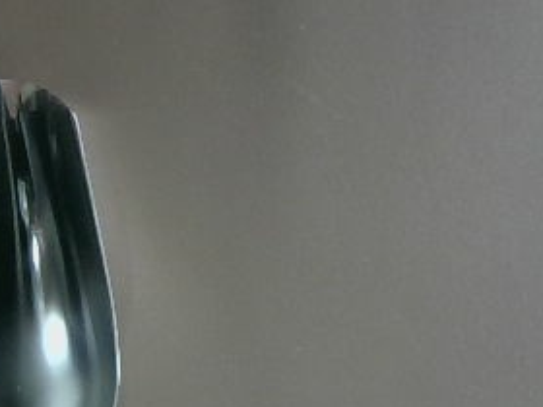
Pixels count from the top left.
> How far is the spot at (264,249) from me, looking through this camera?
31.5 centimetres
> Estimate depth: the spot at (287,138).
31.3 centimetres
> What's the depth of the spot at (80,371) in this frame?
28.6 centimetres
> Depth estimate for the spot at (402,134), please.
31.6 centimetres
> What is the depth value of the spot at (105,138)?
30.9 centimetres
